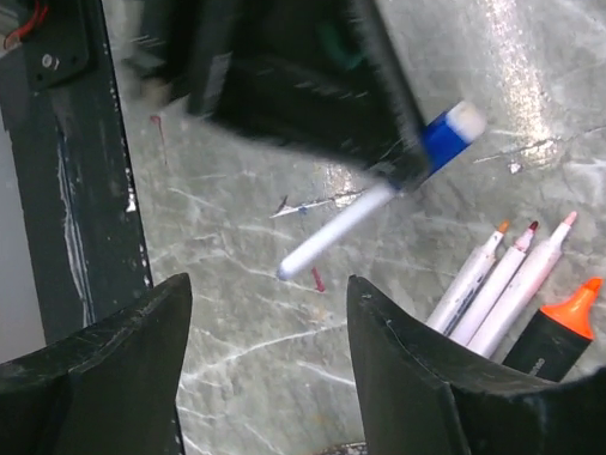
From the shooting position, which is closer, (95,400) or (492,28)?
(95,400)

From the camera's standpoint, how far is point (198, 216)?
333 millimetres

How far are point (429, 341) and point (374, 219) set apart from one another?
0.197 m

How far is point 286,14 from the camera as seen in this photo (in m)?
0.140

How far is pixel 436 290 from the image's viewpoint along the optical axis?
0.273 meters

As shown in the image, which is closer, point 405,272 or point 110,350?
point 110,350

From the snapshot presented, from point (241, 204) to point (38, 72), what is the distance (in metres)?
0.220

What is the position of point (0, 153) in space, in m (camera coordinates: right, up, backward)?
(-0.269, 0.066, -0.405)

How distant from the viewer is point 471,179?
0.874 feet

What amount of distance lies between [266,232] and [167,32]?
0.191 metres

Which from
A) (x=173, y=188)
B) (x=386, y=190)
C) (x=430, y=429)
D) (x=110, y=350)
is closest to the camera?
(x=430, y=429)

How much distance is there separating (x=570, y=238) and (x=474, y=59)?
110mm

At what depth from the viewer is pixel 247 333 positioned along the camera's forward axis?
0.319 metres

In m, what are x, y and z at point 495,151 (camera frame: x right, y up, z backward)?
(0.105, 0.042, -0.262)

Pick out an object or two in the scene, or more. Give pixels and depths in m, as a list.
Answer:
- orange highlighter [556,333]: 0.237 m
- blue pen cap [448,135]: 0.159 m

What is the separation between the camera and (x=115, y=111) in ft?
1.178

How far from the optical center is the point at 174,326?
0.130 metres

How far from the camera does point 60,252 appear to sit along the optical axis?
37.7 centimetres
